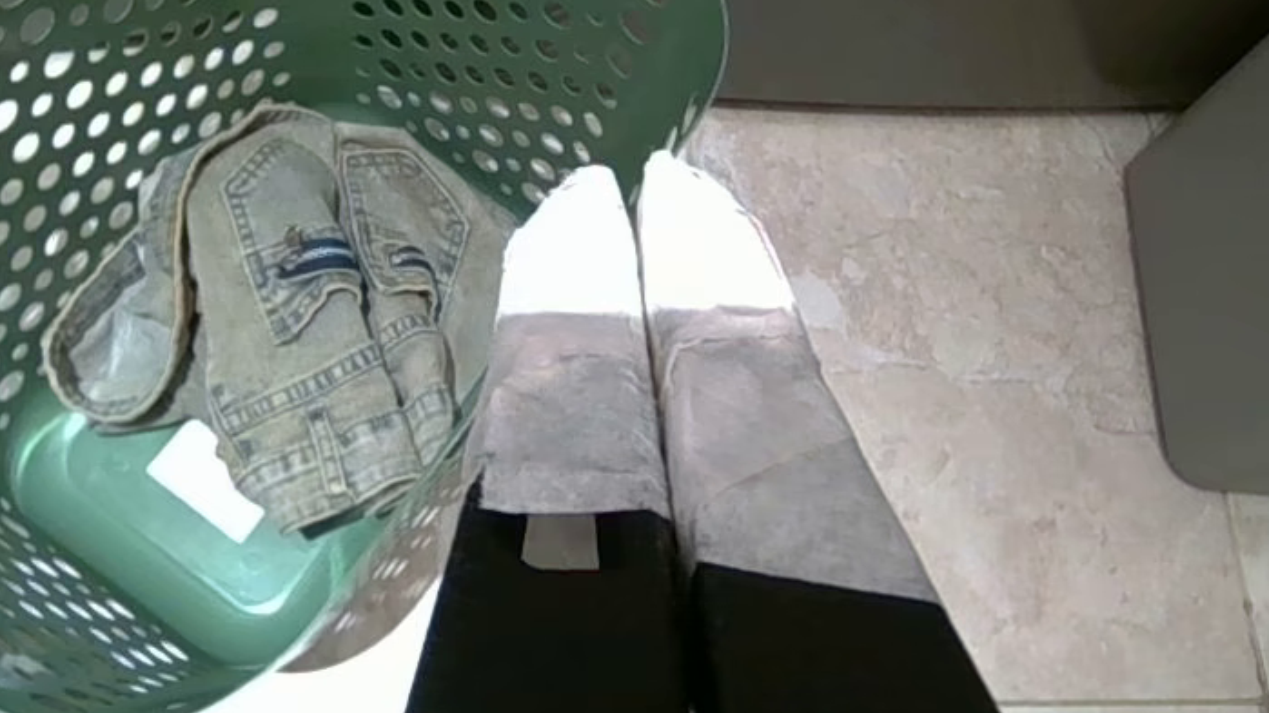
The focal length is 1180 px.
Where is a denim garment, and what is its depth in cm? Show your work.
Position in the image: (291, 300)
Edge pixels: (140, 215), (457, 395)
Apparent size = sqrt((457 - 140)**2 + (395 - 215)**2) = 365 px
Actual size ~ 19.9 cm
Distance = focal length * actual size / apparent size = 1180 * 19.9 / 365 = 64.3 cm
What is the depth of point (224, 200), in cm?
63.8
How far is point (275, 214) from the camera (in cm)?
63.8
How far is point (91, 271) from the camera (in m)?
0.66
